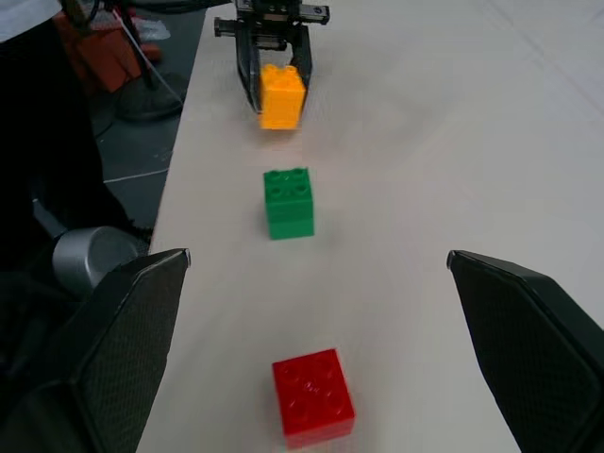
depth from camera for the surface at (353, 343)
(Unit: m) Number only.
0.207
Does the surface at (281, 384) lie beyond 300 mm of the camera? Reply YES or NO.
NO
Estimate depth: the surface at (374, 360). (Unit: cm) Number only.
20.0
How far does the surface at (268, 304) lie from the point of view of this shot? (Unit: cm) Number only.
22.9
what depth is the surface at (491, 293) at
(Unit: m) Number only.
0.081
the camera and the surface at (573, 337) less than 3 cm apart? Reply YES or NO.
NO
